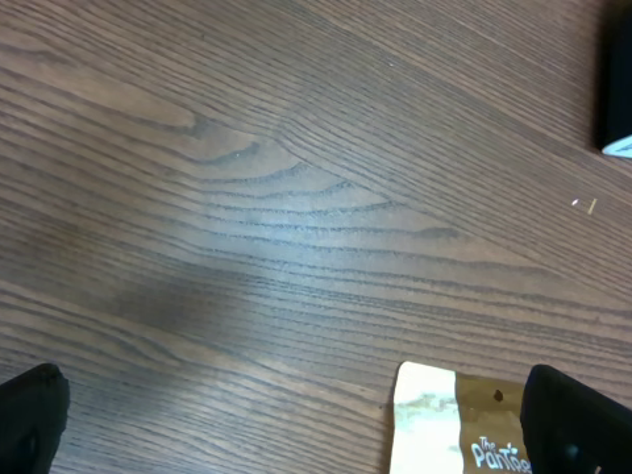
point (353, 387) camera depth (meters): 0.28
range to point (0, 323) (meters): 0.21
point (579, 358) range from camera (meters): 0.34
